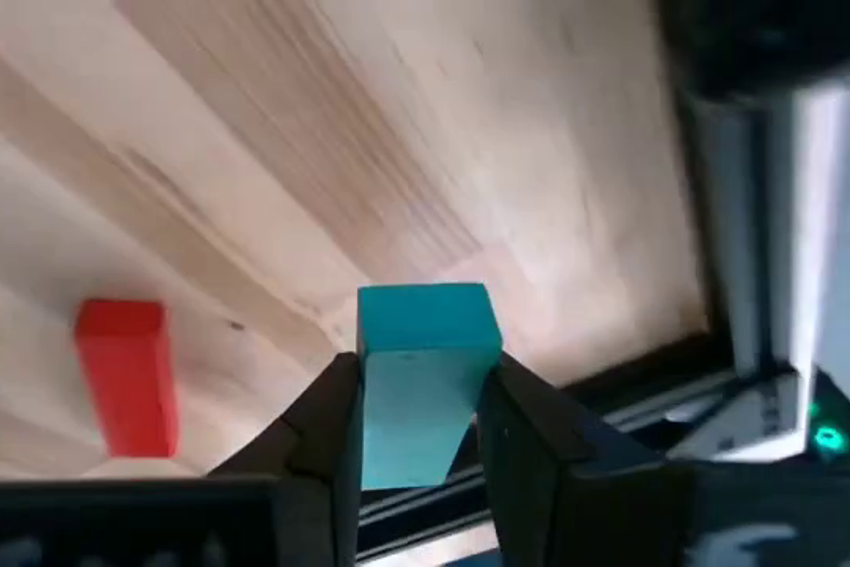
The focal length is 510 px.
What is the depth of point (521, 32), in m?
0.115
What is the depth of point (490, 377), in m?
0.091
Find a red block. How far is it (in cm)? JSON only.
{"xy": [121, 336], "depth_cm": 15.1}
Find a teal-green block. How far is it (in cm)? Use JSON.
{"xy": [428, 333], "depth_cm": 9.3}
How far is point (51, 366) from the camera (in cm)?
17.7
